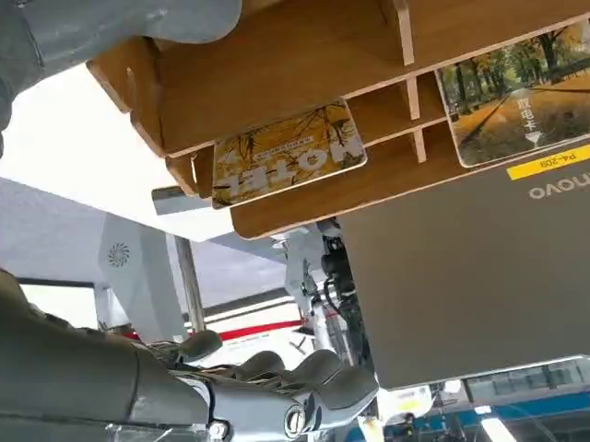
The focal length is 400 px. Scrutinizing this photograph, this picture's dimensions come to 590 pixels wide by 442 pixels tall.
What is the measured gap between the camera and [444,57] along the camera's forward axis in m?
0.146

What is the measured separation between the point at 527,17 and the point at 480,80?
2.7cm

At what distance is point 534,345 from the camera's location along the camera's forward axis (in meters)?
0.290

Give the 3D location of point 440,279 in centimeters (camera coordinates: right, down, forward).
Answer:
(11.6, 4.7, 33.2)

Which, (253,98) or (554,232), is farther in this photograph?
(554,232)

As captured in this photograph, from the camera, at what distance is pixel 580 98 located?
158 millimetres

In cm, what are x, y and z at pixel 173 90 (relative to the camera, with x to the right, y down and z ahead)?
(-5.3, -5.7, 17.1)

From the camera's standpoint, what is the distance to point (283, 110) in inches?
6.10

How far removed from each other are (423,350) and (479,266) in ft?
0.264

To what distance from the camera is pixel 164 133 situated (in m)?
0.165

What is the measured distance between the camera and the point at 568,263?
30.7cm

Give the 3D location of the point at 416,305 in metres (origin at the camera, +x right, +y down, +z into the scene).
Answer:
(0.097, 0.068, 0.329)

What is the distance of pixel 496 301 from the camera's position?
0.311 m

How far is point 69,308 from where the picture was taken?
2.506 metres

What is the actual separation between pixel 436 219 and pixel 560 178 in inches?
3.89

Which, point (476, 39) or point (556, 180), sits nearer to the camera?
point (476, 39)

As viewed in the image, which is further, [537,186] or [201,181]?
[537,186]

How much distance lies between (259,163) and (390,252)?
0.782 ft

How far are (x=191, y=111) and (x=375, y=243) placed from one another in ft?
0.797

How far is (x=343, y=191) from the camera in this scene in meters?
0.198

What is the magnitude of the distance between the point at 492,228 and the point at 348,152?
0.249 metres
